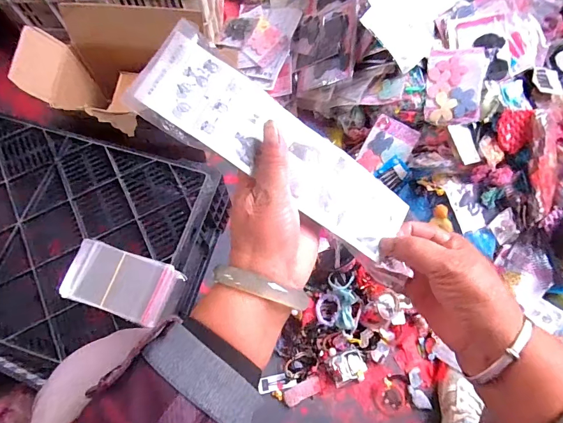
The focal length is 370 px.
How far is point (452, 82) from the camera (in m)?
0.721
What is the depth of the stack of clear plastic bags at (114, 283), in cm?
59.0
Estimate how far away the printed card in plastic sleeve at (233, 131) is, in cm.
29.2
